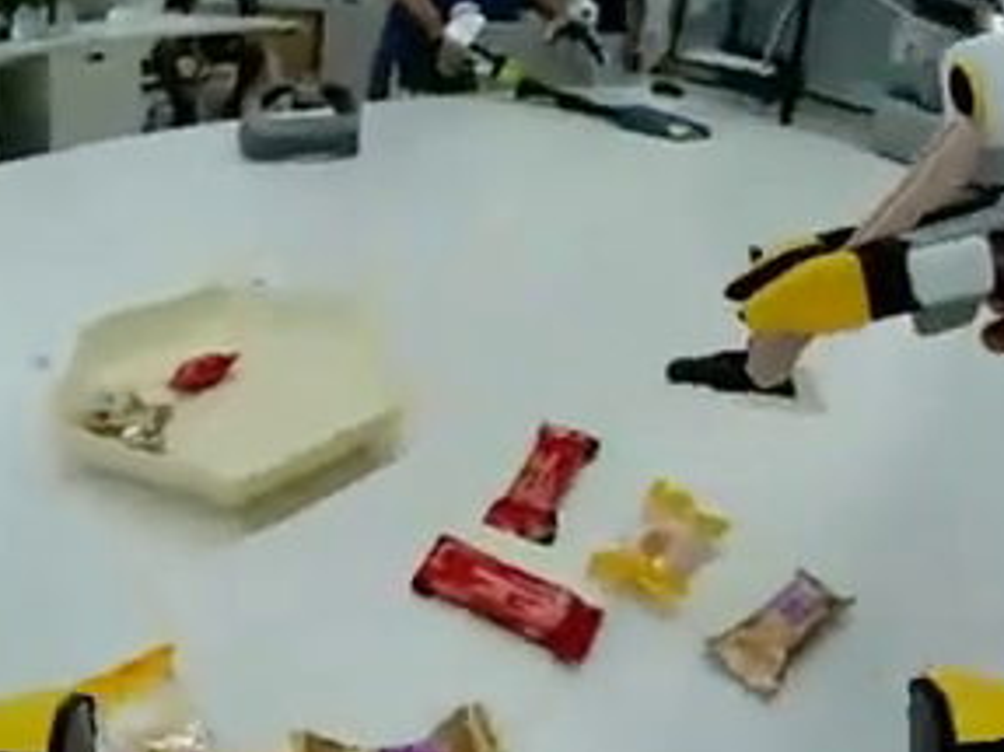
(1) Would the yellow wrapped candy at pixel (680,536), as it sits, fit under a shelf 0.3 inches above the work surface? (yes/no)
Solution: no
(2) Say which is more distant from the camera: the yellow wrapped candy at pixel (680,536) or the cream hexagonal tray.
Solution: Looks like the cream hexagonal tray.
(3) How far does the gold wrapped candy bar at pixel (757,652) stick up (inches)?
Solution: I'd say 0.6 inches.
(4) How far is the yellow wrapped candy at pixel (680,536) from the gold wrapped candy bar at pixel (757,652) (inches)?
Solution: Around 3.0 inches.
